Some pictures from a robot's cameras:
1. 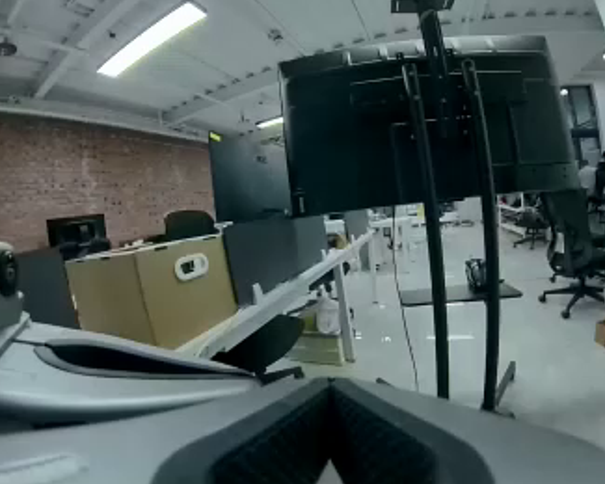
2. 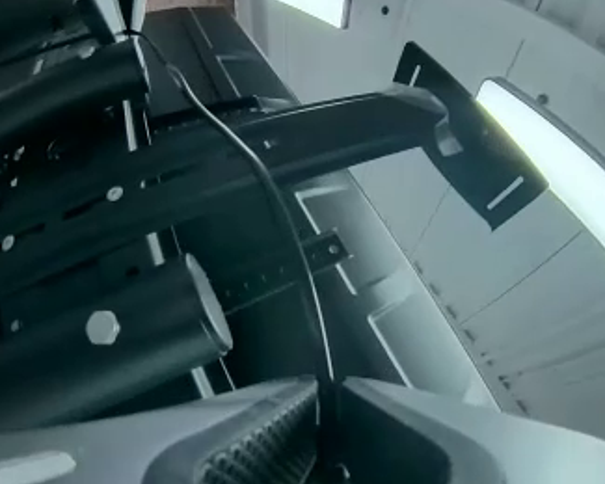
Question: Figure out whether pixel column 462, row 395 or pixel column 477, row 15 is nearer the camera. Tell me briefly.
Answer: Pixel column 462, row 395 is closer.

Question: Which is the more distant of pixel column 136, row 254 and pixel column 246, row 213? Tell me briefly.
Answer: Pixel column 246, row 213 sits farther back.

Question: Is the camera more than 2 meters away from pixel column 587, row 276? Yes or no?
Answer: No.

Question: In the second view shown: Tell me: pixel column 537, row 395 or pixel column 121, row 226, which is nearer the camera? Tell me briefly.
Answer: Pixel column 121, row 226 is nearer.

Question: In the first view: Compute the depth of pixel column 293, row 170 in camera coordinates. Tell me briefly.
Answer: Somewhere near 1.112 meters.

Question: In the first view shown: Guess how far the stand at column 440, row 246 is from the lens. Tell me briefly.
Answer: 0.875 meters.

